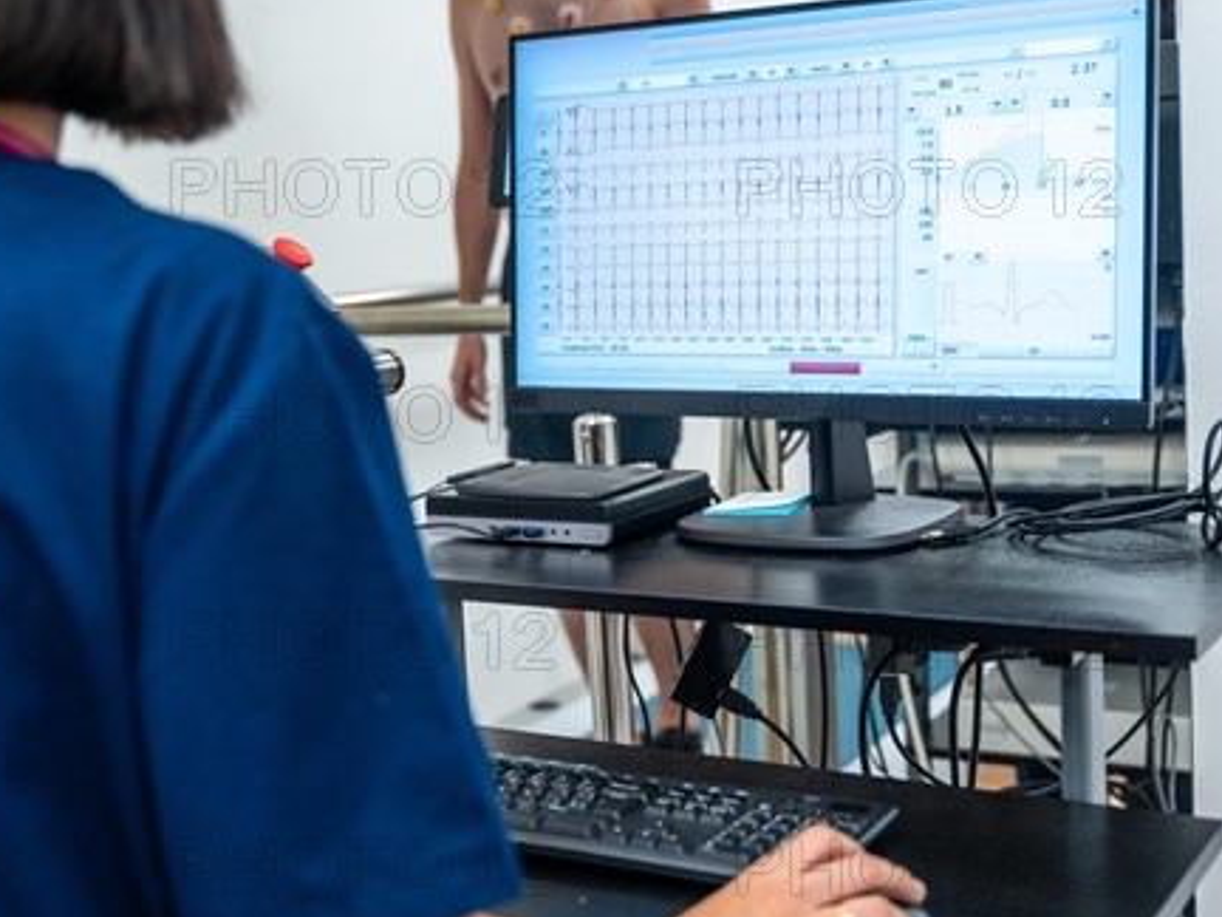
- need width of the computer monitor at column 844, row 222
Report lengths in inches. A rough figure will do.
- roughly 21 in
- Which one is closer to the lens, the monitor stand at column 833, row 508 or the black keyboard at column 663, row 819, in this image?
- The black keyboard is nearer.
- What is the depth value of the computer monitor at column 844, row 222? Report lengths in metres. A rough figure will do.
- 2.26 m from the camera.
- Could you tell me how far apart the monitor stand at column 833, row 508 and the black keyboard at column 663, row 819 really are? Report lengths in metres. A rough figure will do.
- Just about 0.52 m.
